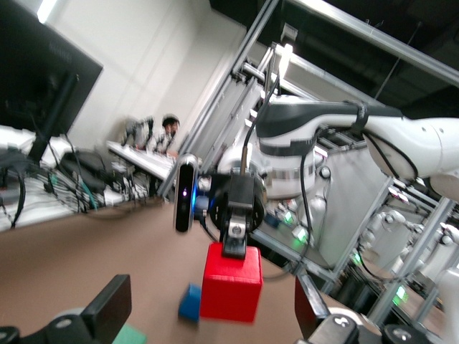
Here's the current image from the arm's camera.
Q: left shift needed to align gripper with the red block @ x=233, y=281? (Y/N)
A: N
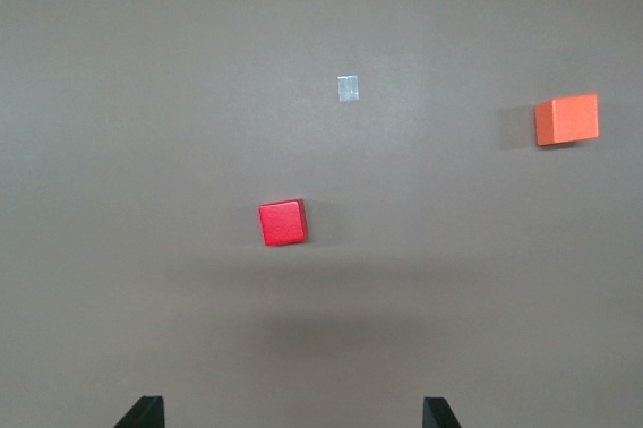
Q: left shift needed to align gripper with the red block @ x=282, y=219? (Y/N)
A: Y
